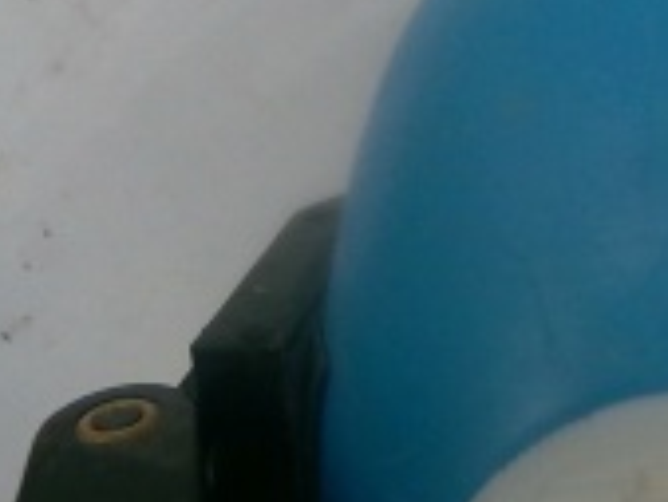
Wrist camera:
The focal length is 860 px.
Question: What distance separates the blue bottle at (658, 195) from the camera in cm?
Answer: 7.1cm

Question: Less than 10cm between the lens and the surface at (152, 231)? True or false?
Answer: false

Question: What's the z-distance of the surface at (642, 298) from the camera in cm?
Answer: 6.9cm

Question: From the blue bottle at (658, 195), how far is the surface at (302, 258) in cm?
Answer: 4.0cm

